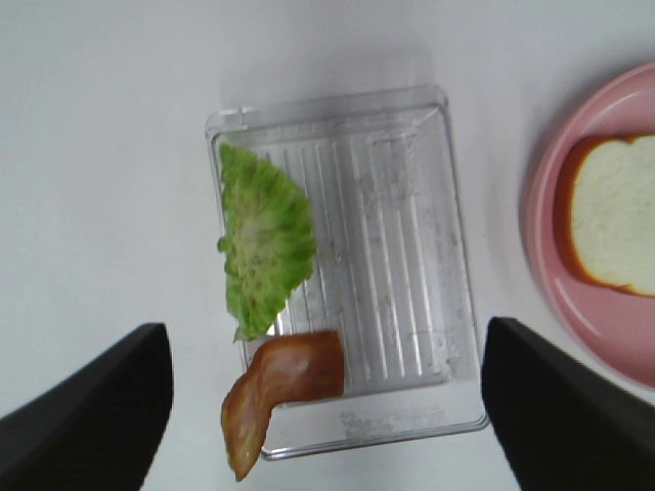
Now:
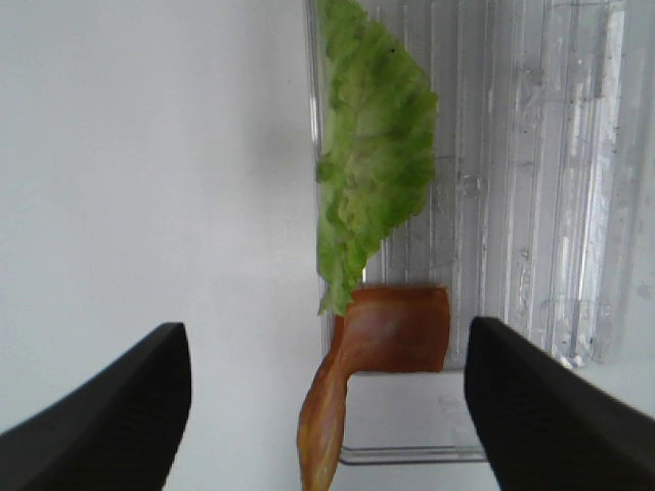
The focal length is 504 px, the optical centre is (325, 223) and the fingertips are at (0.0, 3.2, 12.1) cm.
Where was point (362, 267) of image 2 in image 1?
[273, 319]
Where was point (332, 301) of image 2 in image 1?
[243, 332]
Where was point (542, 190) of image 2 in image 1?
[389, 256]
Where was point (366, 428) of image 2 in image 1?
[286, 438]
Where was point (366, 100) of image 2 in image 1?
[263, 207]
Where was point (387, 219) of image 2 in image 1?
[287, 284]
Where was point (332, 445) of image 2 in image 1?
[252, 437]
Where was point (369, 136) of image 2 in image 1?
[267, 230]
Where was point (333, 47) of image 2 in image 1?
[233, 176]
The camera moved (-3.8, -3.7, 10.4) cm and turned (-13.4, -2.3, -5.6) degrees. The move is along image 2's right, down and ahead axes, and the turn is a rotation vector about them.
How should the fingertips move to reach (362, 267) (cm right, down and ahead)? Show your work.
Same point in image 1: (273, 319)
Lens distortion: small
Without the rotation = (273, 319) rotated by (13.4, 2.3, 5.6) degrees = (291, 196)
Parallax in x = 291 − 362 = -71 px
Pixels from centre = 291 − 325 = -34 px
Depth = (focal length × move right − pixels from centre × move ahead) ÷ parallax = (504 × (-3.8) − (-34) × 10.4) ÷ (-71) = (-1915.2 − (-353.6)) ÷ (-71) = -1561.6 ÷ (-71) = 22.0 cm
Right of the camera = (x − centre x) × depth ÷ focal length = (362 − 325) × 22.0 ÷ 504 = 1.6 cm
Down from the camera = (y − centre y) × depth ÷ focal length = (267 − 223) × 22.0 ÷ 504 = 1.9 cm
Offset = (right, down, depth) − fingertips = (1.6, 1.9, 22.0) − (0.0, 3.2, 12.1) = (1.6, -1.3, 9.9) cm
Between the fingers? no
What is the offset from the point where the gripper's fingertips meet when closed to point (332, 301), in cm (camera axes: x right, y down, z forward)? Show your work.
Same point in image 1: (243, 332)
Lens distortion: small
Without the rotation = (243, 332) rotated by (13.4, 2.3, 5.6) degrees = (261, 205)
Parallax in y = 205 − 301 = -96 px
Pixels from centre = 205 − 223 = -18 px
Depth = (focal length × move down − pixels from centre × move ahead) ÷ parallax = (504 × (-3.7) − (-18) × 10.4) ÷ (-96) = (-1864.8 − (-187.2)) ÷ (-96) = -1677.6 ÷ (-96) = 17.5 cm
Right of the camera = (x − centre x) × depth ÷ focal length = (332 − 325) × 17.5 ÷ 504 = 0.2 cm
Down from the camera = (y − centre y) × depth ÷ focal length = (301 − 223) × 17.5 ÷ 504 = 2.7 cm
Offset = (right, down, depth) − fingertips = (0.2, 2.7, 17.5) − (0.0, 3.2, 12.1) = (0.2, -0.5, 5.4) cm
Between the fingers? no
